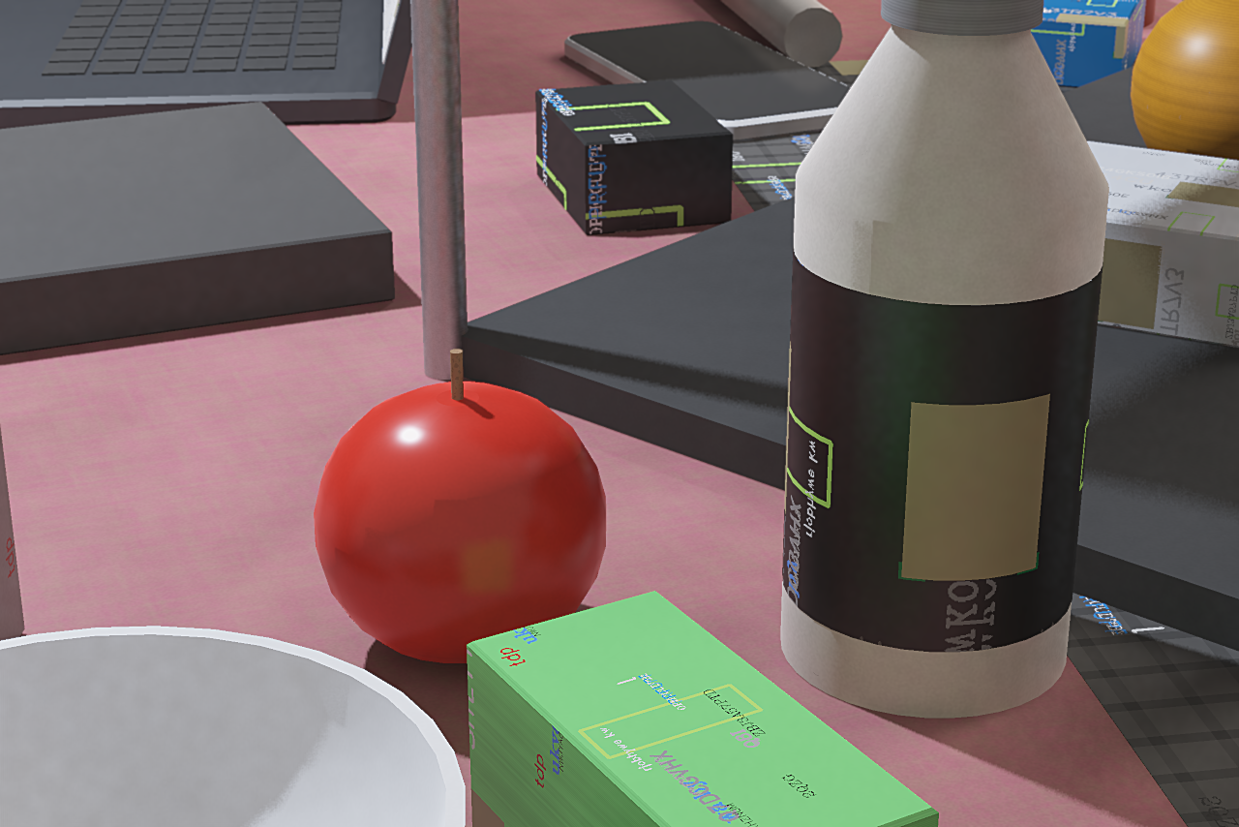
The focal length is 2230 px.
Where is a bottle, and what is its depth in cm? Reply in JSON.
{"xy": [941, 370], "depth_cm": 41.3}
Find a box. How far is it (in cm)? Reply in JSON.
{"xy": [633, 157], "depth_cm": 70.7}
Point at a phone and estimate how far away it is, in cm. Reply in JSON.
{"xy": [716, 76], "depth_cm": 86.4}
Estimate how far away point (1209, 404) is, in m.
0.56
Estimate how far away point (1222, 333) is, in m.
0.59
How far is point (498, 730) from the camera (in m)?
0.38
